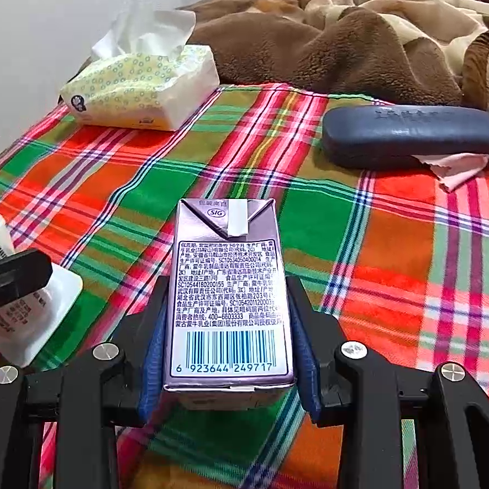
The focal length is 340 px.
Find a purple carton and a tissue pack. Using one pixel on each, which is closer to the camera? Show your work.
Purple carton: pixel (227, 343), depth ≈ 9.0 cm
Tissue pack: pixel (126, 89), depth ≈ 27.9 cm
Depths: 9.0 < 27.9
Closer: purple carton
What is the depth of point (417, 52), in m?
0.384
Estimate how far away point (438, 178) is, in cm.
19.6
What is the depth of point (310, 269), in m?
0.171
